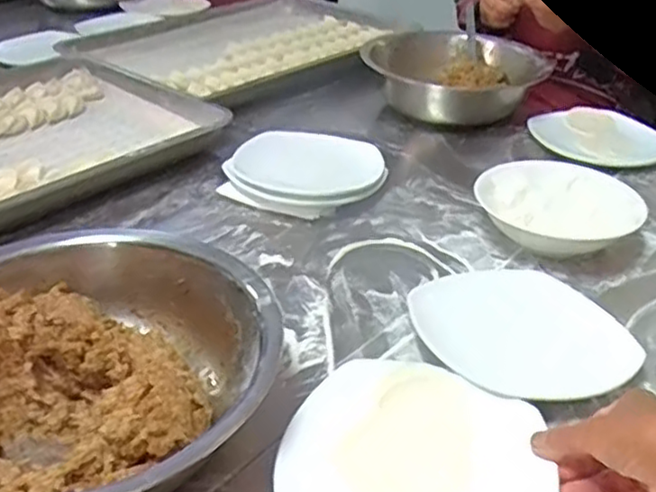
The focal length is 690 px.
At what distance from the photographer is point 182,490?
1.536 ft

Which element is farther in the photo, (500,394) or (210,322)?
(210,322)

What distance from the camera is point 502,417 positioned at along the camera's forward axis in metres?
0.502

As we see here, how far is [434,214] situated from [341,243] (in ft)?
0.443

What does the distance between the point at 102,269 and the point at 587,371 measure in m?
0.437

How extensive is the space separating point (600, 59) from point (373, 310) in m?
0.869

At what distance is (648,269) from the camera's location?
0.734m

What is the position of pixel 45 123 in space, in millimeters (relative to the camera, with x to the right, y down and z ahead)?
(-406, -177, 989)

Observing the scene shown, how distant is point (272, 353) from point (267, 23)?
1.156 meters

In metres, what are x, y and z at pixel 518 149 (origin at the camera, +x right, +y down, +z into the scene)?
(0.277, -0.141, 1.001)

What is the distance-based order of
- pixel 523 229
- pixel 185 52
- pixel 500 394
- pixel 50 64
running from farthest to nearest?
pixel 185 52 → pixel 50 64 → pixel 523 229 → pixel 500 394

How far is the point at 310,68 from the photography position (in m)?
1.174

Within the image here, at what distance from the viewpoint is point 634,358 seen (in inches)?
22.26

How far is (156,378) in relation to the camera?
1.517 ft

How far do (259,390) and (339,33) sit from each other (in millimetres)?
1093

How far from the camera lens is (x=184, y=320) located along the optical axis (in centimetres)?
59.3

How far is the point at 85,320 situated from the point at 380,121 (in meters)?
0.732

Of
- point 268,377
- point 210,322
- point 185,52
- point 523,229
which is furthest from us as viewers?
point 185,52

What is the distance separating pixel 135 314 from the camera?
0.611 metres

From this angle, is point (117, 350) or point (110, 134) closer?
point (117, 350)

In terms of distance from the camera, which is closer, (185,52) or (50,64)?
(50,64)

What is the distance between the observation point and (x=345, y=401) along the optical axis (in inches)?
20.24

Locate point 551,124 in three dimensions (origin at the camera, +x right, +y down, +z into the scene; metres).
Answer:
(0.337, -0.182, 1.035)
